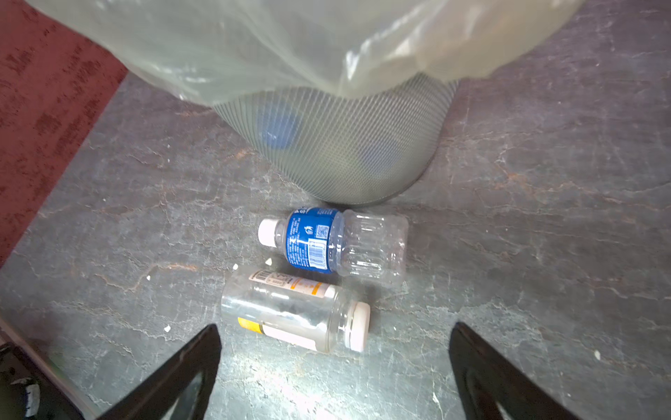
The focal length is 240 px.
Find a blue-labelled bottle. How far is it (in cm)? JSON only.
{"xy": [348, 242], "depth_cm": 22.7}
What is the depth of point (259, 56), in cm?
7.5
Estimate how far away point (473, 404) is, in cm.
7.9
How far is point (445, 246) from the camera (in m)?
0.26
